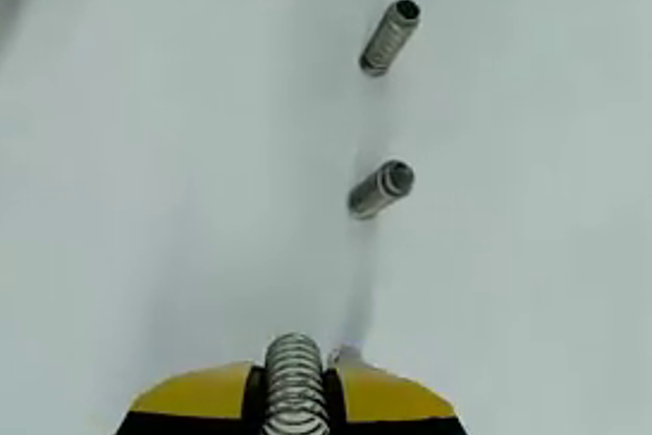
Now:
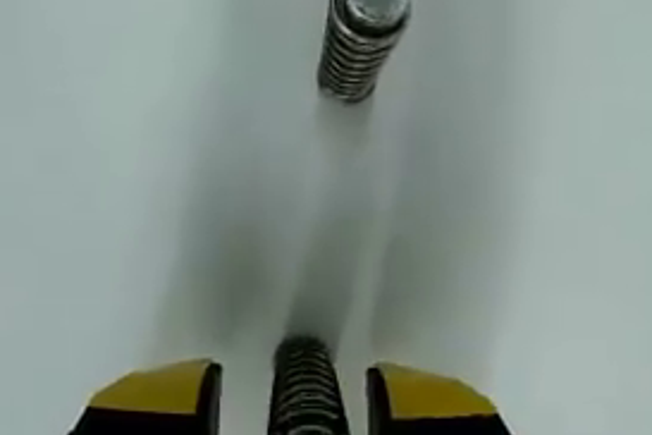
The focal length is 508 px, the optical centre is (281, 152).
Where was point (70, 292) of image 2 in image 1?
[186, 334]
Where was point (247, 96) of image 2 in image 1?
[301, 212]
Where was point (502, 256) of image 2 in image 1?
[450, 305]
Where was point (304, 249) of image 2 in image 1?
[336, 303]
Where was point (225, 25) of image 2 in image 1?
[287, 167]
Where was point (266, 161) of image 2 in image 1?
[313, 251]
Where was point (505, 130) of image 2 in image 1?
[450, 231]
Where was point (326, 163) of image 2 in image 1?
[348, 252]
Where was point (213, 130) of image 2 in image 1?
[281, 232]
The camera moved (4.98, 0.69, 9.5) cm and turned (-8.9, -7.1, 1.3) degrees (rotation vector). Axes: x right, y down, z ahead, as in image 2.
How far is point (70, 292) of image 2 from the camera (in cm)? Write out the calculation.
Match in image 1: (186, 334)
Lens distortion: too large to triangulate
Depth by eye ≈ 13.9 cm
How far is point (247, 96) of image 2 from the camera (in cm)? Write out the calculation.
Match in image 1: (301, 212)
Lens distortion: small
With the camera's turn undone = (301, 212) rotated by (8.9, 7.1, -1.3) degrees = (365, 132)
Parallax in x = 365 - 247 = 118 px
Pixels from centre = 365 - 281 = 84 px
Depth = (focal length * move right - pixels from centre * move ahead) / parallax = (508 * 4.98 - 84 * 9.5) / 118 = (2529.84 - 798) / 118 = 1731.84 / 118 = 14.7 cm
